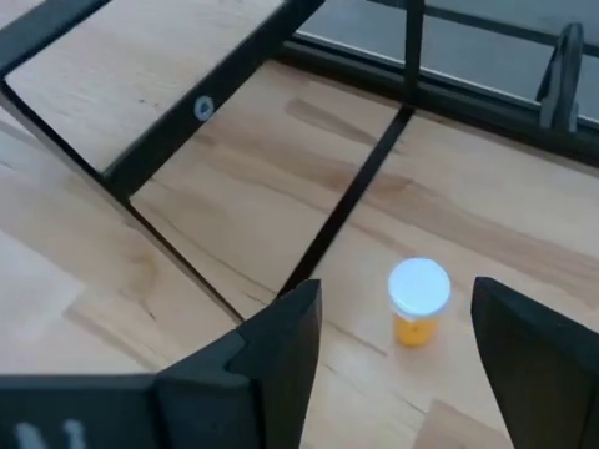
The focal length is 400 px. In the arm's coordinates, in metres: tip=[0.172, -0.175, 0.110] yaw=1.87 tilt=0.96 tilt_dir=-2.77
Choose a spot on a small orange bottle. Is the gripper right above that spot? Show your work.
Small orange bottle: at (418, 299)
Spot straight below the gripper: (406, 390)
Offset right in the image ≈ 0.008 m
Offset up in the image ≈ 0.024 m
Image right, in the arm's axes = (cos(yaw), sin(yaw)) = (cos(1.87), sin(1.87)) = (-0.295, 0.956)
Image up, in the arm's axes = (-sin(yaw), cos(yaw)) = (-0.956, -0.295)
Move = offset right × image right + offset up × image up = 0.008 × (-0.295, 0.956) + 0.024 × (-0.956, -0.295) = (-0.025, 0.001) m
New position = tip + move = (0.172, -0.175) + (-0.025, 0.001) = (0.147, -0.174) m
Length of the move = √((-0.025)² + 0.001²) = 0.025 m
Lined up (within 0.02 m)? 0.025 ≥ 0.02, so no
